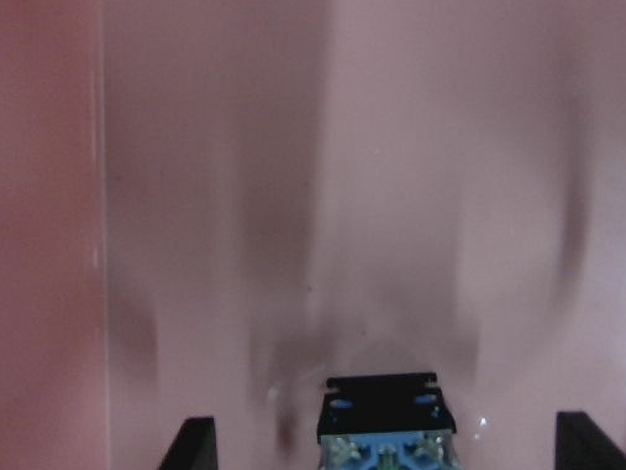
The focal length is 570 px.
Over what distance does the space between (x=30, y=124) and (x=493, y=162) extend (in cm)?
11.1

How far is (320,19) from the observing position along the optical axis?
141mm

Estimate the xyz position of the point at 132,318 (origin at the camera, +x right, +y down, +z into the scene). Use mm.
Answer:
(-51, 23, 164)

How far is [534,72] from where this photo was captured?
14.1cm

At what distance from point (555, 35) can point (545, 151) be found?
0.095 ft

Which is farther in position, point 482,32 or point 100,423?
point 100,423

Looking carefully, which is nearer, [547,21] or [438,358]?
[547,21]

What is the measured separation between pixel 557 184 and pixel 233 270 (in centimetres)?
9.0

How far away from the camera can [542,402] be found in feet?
0.542

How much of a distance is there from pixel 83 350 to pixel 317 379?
0.214ft

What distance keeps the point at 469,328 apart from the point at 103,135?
11.2cm

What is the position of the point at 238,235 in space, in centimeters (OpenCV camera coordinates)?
(-2.0, 0.0, 15.7)

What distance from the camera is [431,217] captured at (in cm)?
15.3

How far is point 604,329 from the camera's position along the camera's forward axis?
0.519 ft

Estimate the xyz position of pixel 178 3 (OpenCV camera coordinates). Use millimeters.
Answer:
(-33, -57, 141)

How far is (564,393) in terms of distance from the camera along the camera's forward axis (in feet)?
0.539

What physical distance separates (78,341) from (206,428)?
44 millimetres

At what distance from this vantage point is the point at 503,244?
0.504 feet

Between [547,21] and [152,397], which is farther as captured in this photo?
[152,397]

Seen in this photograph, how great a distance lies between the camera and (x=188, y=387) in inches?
6.69

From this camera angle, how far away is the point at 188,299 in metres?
0.162
